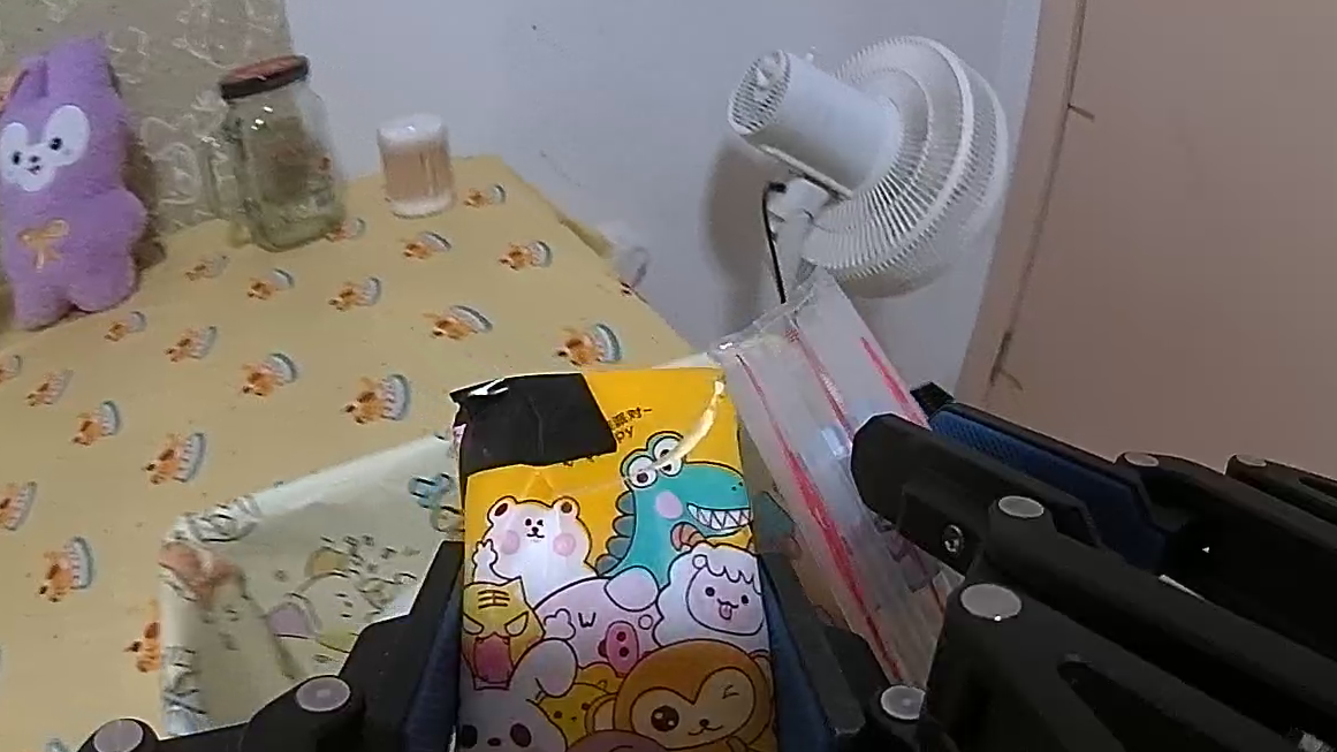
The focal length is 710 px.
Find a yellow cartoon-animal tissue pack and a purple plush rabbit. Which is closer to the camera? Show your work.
Yellow cartoon-animal tissue pack: at (618, 689), depth ≈ 9.3 cm
Purple plush rabbit: at (68, 215), depth ≈ 40.9 cm
Compare the depths: 9.3 < 40.9
Closer to the camera: yellow cartoon-animal tissue pack
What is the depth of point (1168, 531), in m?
0.084
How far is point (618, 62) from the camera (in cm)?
67.4
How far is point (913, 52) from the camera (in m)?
0.631
